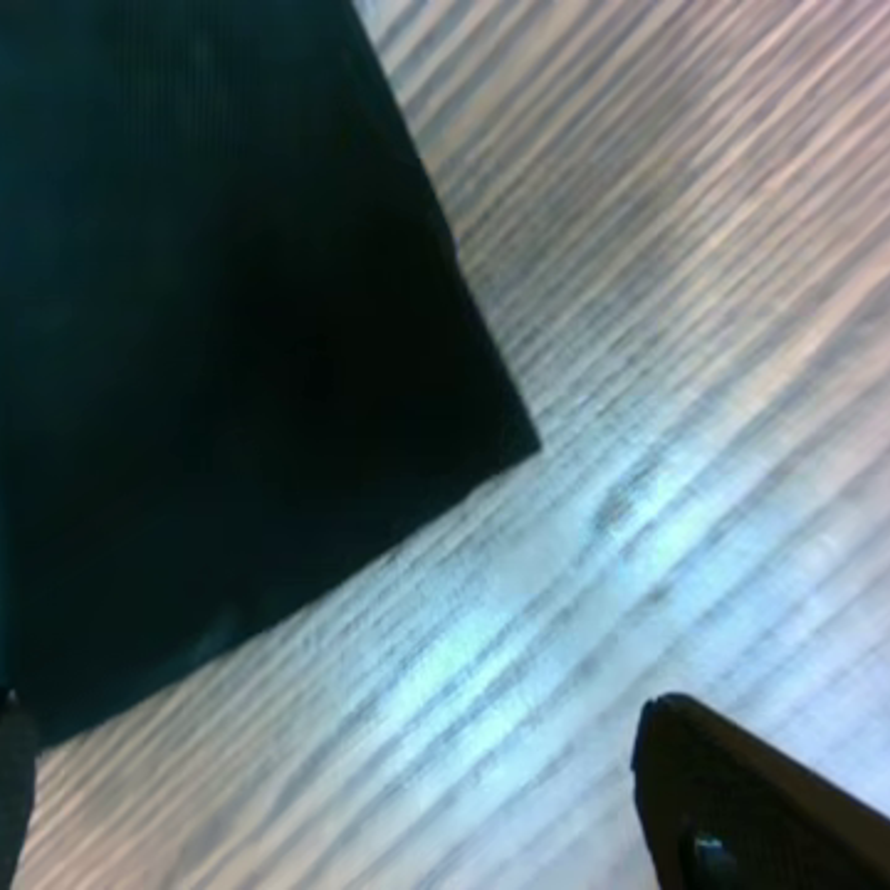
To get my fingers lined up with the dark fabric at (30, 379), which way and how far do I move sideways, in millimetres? Left 49 mm.
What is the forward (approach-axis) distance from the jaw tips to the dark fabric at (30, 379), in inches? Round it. 2 in.
